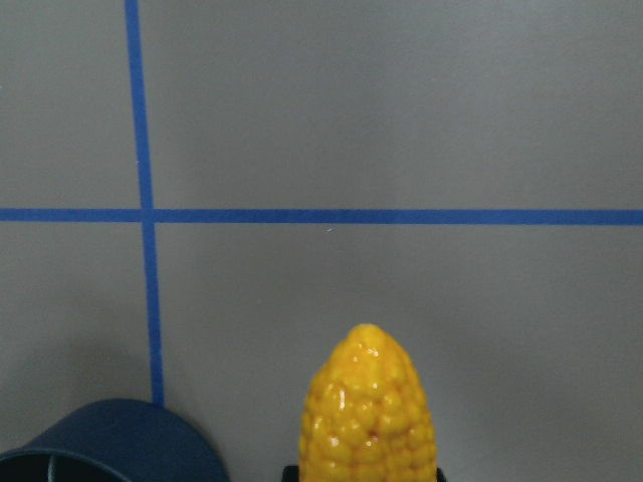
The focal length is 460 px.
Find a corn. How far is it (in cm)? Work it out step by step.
Pixel: (369, 411)
Opposite edges: (304, 403), (427, 403)
Span in pixels = 427 − 304 = 123 px
Physical span ≈ 4.1 cm
Distance = focal length × physical span ÷ span in pixels = 460 × 4.1 ÷ 123 = 15.3 cm
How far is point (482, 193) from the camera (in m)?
0.292
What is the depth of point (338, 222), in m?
0.307
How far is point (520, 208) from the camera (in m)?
0.289
